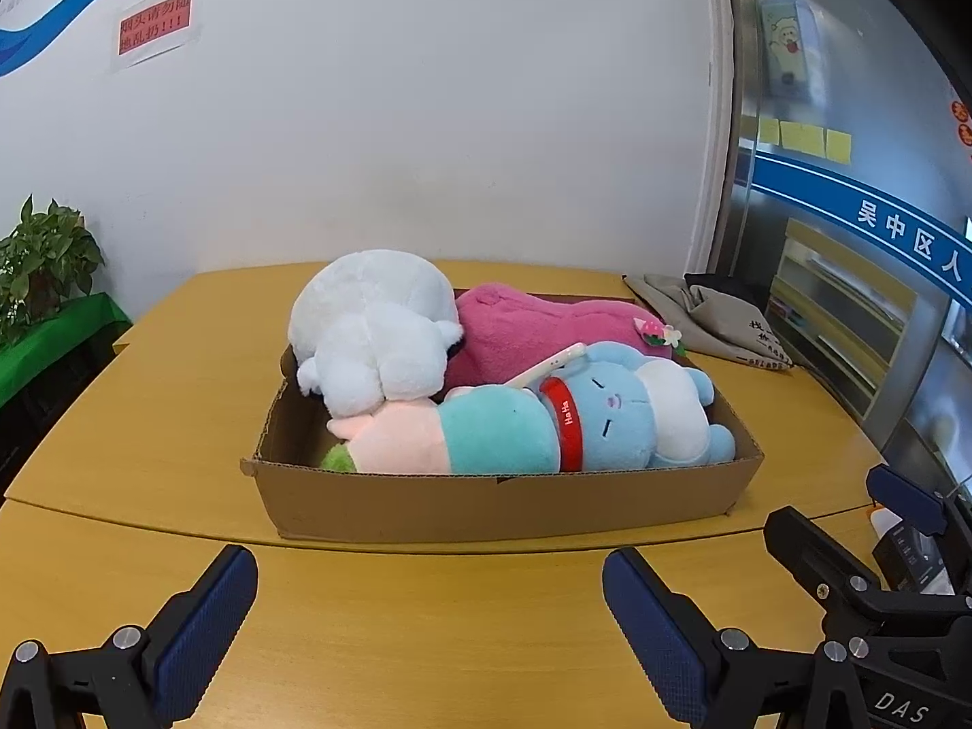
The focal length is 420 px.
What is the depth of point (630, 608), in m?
0.091
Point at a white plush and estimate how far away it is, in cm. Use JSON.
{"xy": [373, 326], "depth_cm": 32.8}
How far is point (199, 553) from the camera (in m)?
0.317
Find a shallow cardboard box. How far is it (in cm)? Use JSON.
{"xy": [309, 504], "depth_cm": 30.0}
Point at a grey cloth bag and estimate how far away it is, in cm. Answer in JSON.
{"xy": [717, 324], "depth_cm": 64.1}
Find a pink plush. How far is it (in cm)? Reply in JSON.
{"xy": [513, 330], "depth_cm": 42.9}
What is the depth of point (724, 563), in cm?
31.0
